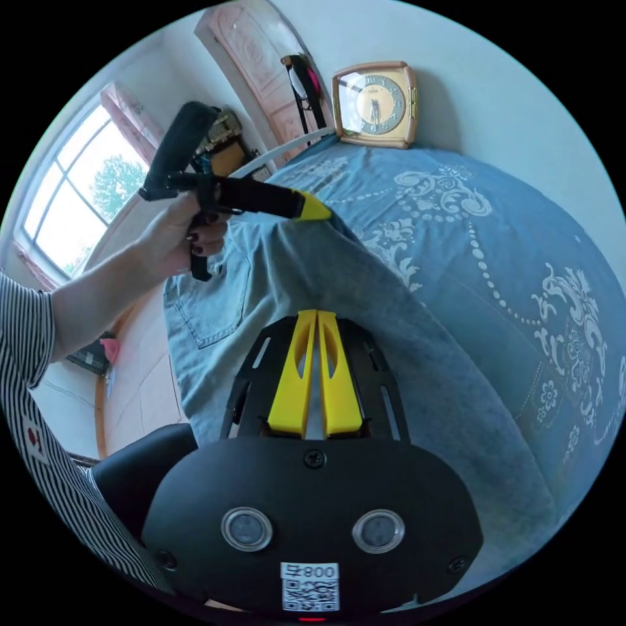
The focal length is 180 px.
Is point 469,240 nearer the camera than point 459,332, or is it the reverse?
Pretty sure it's point 459,332.
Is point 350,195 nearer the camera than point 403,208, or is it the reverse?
Pretty sure it's point 403,208.
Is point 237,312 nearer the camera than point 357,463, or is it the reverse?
Pretty sure it's point 357,463.
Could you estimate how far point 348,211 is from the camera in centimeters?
Estimated at 32.7 centimeters.
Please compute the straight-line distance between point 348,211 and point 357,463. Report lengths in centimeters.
Around 38.3 centimeters.
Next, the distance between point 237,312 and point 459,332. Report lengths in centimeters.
Approximately 30.1 centimeters.
